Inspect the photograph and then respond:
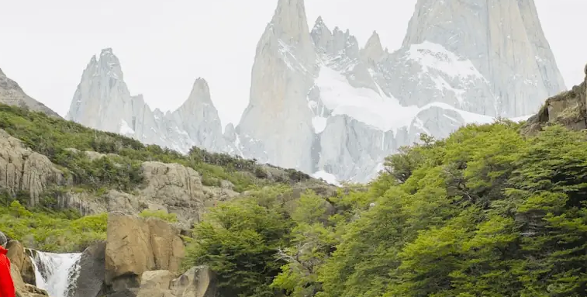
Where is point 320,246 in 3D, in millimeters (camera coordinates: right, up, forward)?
(1244, -4494, 37200)

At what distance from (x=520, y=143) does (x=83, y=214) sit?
52.5 meters

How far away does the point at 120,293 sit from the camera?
44417mm

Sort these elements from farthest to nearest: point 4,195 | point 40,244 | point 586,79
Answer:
point 4,195 > point 40,244 > point 586,79

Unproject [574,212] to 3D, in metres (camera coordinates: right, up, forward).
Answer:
(8.83, -2.02, 25.40)

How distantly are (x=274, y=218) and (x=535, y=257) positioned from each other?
22.5m

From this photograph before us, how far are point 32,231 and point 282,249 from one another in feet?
77.2

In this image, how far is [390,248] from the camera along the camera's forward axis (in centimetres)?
2912

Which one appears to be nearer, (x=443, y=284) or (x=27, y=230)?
(x=443, y=284)

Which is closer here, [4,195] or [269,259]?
[269,259]

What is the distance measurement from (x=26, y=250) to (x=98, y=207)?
29.2 metres

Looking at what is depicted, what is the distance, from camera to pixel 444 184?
29.4m

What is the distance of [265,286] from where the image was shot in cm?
4262

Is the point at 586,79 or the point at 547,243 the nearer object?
the point at 547,243

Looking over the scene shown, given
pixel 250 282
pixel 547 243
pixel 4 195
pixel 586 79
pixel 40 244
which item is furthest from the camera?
pixel 4 195

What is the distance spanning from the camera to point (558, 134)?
91.9 feet

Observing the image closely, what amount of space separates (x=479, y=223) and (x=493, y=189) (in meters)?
2.08

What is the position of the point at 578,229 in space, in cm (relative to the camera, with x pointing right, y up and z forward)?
(861, -244, 2448)

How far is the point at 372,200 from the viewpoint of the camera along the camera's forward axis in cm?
3732

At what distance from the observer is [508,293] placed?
2455cm

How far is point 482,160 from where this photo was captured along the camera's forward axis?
1107 inches

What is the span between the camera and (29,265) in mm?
41079

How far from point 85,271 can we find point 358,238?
2046 centimetres
